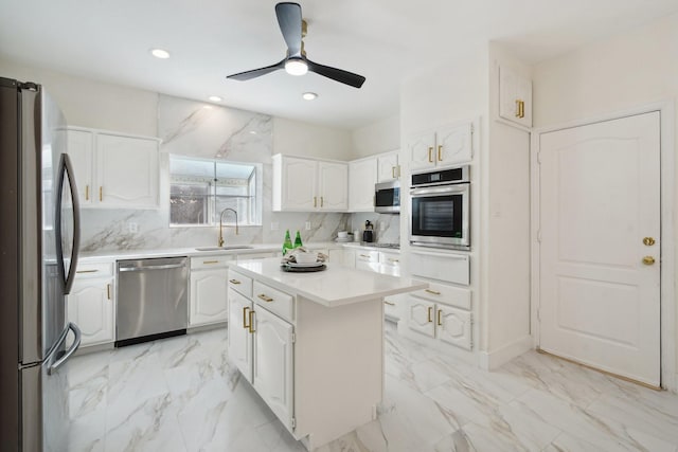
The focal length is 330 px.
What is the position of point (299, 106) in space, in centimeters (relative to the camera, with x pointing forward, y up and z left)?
(421, 154, 51)

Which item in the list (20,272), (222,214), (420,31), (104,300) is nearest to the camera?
(20,272)

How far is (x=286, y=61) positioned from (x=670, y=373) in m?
3.46

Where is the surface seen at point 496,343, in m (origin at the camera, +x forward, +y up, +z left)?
(2.74, -0.99, -1.32)

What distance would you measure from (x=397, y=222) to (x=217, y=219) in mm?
2418

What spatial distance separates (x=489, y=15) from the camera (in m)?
2.32

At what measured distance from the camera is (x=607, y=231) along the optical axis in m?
2.59

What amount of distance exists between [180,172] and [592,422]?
14.7ft

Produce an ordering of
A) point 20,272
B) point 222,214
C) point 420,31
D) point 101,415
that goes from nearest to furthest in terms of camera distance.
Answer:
point 20,272 → point 101,415 → point 420,31 → point 222,214

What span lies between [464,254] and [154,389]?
2627 mm

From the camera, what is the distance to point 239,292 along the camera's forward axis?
2303 millimetres

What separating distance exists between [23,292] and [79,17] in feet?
7.24

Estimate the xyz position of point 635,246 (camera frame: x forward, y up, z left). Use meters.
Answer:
(2.46, -0.15, -2.23)

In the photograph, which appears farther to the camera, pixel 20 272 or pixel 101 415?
pixel 101 415

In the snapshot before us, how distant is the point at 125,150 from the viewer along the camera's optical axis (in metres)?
3.33

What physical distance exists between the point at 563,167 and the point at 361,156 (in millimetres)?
2945

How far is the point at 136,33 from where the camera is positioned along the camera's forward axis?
2.54 metres

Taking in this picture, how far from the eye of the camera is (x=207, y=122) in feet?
13.4

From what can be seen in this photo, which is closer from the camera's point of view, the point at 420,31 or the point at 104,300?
the point at 420,31

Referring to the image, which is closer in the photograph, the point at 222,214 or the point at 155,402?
the point at 155,402

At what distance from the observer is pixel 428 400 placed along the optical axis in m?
2.20

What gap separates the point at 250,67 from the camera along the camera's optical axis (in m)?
3.12

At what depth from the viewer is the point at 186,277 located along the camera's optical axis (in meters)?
3.44
